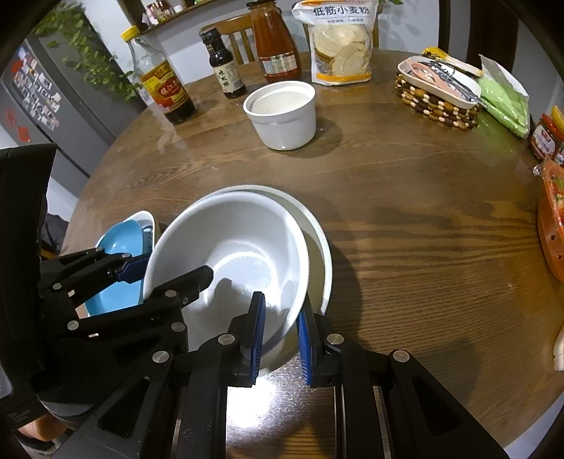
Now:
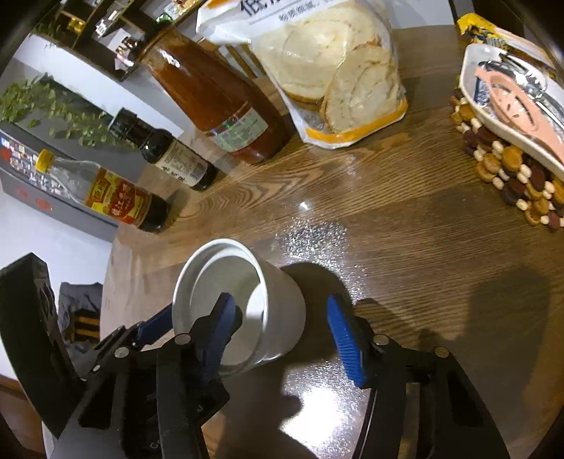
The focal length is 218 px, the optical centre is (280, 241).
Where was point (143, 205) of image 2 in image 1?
[184, 97]
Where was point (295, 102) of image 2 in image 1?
[319, 57]
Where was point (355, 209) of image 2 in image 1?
[339, 103]
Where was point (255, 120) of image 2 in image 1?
[292, 61]
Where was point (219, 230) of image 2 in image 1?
hidden
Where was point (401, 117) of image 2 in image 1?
[367, 79]
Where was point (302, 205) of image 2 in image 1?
hidden
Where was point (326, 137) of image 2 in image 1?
[327, 77]
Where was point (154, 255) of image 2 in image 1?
[174, 135]
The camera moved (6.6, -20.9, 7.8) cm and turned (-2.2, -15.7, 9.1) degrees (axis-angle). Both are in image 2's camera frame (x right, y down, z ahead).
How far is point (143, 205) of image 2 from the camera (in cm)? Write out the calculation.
Same point in image 1: (184, 97)
Lens distortion: too large to triangulate
Estimated depth ≈ 27.2 cm
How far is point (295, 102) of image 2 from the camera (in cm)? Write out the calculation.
Same point in image 1: (319, 57)
Lens distortion: too large to triangulate
Estimated depth ≈ 14.0 cm
